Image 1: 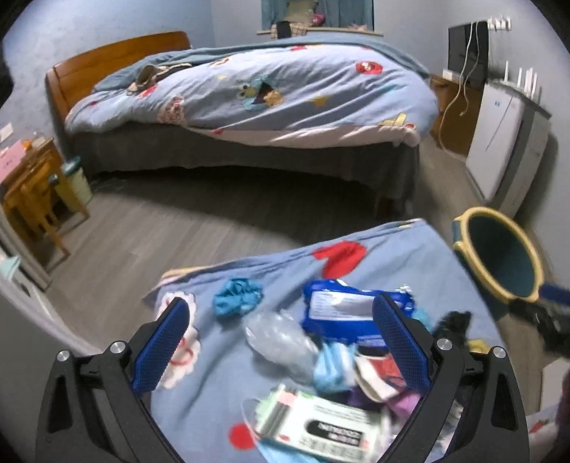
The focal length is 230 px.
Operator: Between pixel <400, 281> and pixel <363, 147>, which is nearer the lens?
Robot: pixel <400, 281>
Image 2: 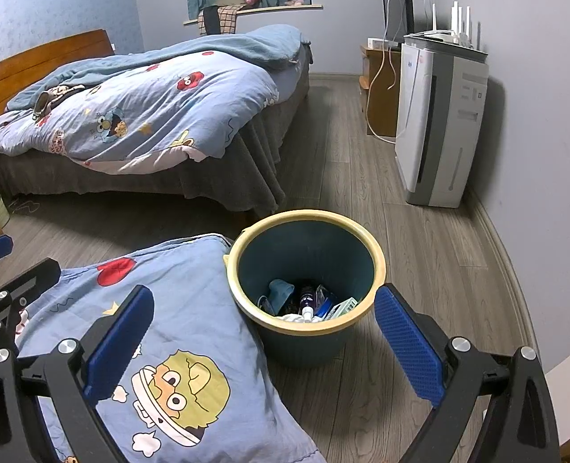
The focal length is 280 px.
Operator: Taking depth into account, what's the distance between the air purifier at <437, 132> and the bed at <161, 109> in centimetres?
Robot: about 84.9 cm
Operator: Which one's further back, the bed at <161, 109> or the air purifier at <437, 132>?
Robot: the air purifier
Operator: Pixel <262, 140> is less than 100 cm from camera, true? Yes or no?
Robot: yes
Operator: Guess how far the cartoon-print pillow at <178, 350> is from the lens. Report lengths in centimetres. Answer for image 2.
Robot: about 35.5 cm
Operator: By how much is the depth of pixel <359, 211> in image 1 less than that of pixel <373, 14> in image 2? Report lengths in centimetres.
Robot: 130.4 cm
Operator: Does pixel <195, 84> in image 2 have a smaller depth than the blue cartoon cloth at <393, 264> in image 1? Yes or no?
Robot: no
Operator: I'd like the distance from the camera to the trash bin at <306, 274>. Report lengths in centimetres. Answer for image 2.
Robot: about 62.6 cm
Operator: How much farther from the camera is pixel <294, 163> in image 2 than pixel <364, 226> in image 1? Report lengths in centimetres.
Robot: 49.0 cm
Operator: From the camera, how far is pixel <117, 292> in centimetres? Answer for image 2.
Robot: about 43.2 cm
